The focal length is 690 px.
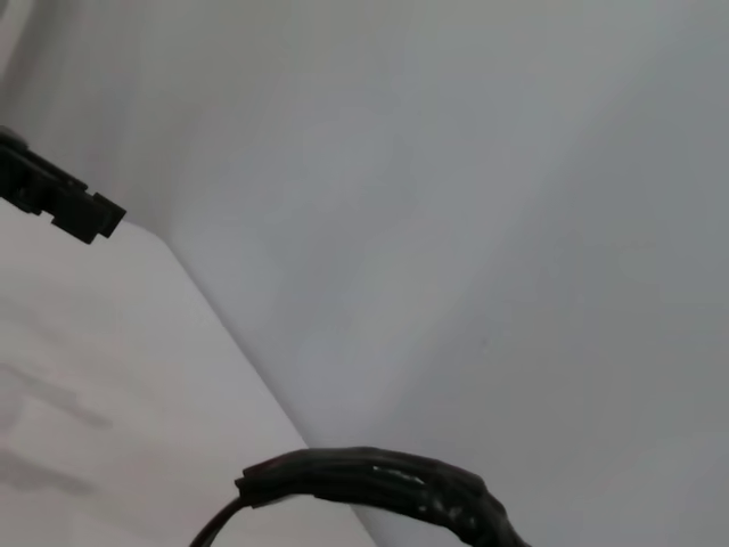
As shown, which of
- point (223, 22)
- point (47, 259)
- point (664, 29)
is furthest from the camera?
point (223, 22)

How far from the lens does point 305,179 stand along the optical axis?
0.61 m

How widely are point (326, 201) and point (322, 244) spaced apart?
0.126 ft

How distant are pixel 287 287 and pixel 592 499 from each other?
0.31 meters

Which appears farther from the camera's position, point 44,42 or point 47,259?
point 44,42

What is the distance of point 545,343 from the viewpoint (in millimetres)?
436

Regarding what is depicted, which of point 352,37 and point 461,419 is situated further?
point 352,37

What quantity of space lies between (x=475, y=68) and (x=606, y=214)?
0.16m

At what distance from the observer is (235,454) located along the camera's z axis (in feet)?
1.50

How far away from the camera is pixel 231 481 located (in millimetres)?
427

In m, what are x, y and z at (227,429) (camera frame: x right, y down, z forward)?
(-0.100, 0.106, 0.479)

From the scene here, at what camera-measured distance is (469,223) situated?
0.49m

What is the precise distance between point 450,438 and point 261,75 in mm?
411

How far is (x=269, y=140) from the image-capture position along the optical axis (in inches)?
25.86

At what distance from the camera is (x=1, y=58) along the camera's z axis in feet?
3.12

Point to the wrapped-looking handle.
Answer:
(388, 486)

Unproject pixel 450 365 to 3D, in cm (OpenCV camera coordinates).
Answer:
(5.4, 6.2, 47.7)

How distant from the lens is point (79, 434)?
384 millimetres
